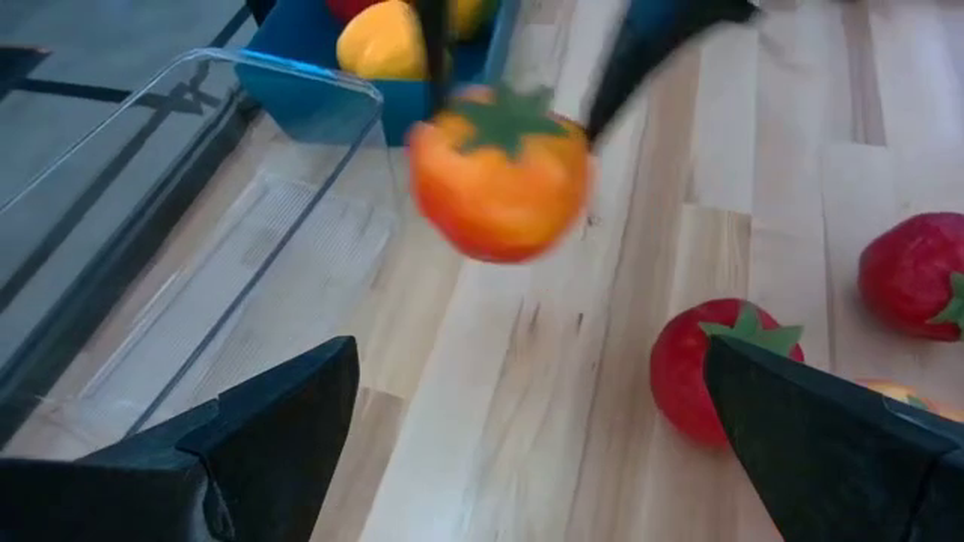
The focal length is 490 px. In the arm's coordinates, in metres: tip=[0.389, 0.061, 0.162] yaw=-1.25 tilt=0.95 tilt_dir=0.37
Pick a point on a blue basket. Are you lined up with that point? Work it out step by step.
Blue basket: pixel (298, 32)
Where the gripper would land, going straight down: (534, 499)
Gap right in the picture ≈ -0.180 m
Gap up in the picture ≈ 0.360 m
Picture right, in the arm's axes = (cos(yaw), sin(yaw)) = (cos(-1.25), sin(-1.25)) = (0.315, -0.949)
Picture up, in the arm's axes = (-sin(yaw), cos(yaw)) = (0.949, 0.315)
Move = gap right × picture right + gap up × picture up = -0.180 × (0.315, -0.949) + 0.360 × (0.949, 0.315) = (0.285, 0.284) m
Target = tip + move = (0.389, 0.061) + (0.285, 0.284) = (0.674, 0.345) m
Distance to move = √(0.285² + 0.284²) = 0.402 m
Lined up (within 0.02 m)? 0.402 ≥ 0.02, so no
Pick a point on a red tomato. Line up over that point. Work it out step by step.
Red tomato: pixel (912, 261)
Where the gripper would land, going straight down: (534, 499)
Gap right in the picture ≈ 0.190 m
Gap up in the picture ≈ 0.093 m
Picture right, in the arm's axes = (cos(yaw), sin(yaw)) = (cos(-1.25), sin(-1.25)) = (0.315, -0.949)
Picture up, in the arm's axes = (-sin(yaw), cos(yaw)) = (0.949, 0.315)
Move = gap right × picture right + gap up × picture up = 0.190 × (0.315, -0.949) + 0.093 × (0.949, 0.315) = (0.148, -0.151) m
Target = tip + move = (0.389, 0.061) + (0.148, -0.151) = (0.537, -0.090) m
Distance to move = √(0.148² + (-0.151)²) = 0.211 m
Already lined up (within 0.02 m)? 0.211 ≥ 0.02, so no
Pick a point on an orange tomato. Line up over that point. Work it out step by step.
Orange tomato: pixel (497, 152)
Where the gripper would land, going straight down: (534, 499)
Gap right in the picture ≈ -0.007 m
Gap up in the picture ≈ 0.092 m
Picture right, in the arm's axes = (cos(yaw), sin(yaw)) = (cos(-1.25), sin(-1.25)) = (0.315, -0.949)
Picture up, in the arm's axes = (-sin(yaw), cos(yaw)) = (0.949, 0.315)
Move = gap right × picture right + gap up × picture up = -0.007 × (0.315, -0.949) + 0.092 × (0.949, 0.315) = (0.085, 0.036) m
Target = tip + move = (0.389, 0.061) + (0.085, 0.036) = (0.474, 0.097) m
Distance to move = √(0.085² + 0.036²) = 0.092 m
Already lined up (within 0.02 m)? 0.092 ≥ 0.02, so no
